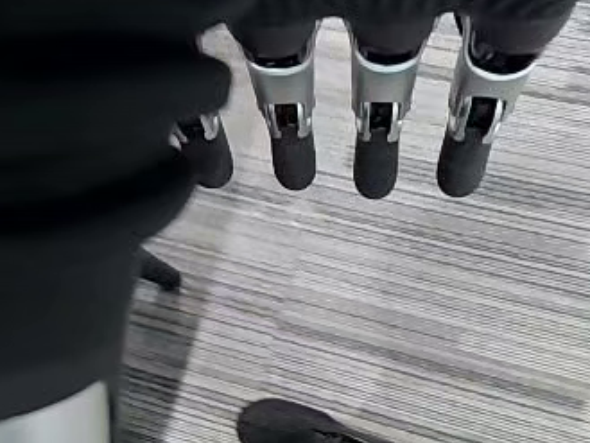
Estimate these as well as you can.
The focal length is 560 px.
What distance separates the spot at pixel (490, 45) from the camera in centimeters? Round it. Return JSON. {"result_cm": 12}
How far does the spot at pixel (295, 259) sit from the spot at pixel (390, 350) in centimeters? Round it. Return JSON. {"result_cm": 15}
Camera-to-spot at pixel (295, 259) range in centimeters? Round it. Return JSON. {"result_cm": 65}
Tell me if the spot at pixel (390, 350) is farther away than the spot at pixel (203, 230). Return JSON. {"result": false}
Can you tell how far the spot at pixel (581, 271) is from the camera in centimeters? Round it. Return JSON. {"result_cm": 58}
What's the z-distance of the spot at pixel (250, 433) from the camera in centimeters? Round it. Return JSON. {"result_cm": 58}
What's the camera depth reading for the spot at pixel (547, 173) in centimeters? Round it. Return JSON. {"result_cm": 62}
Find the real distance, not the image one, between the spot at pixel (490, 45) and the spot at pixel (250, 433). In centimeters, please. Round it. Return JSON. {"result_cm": 53}
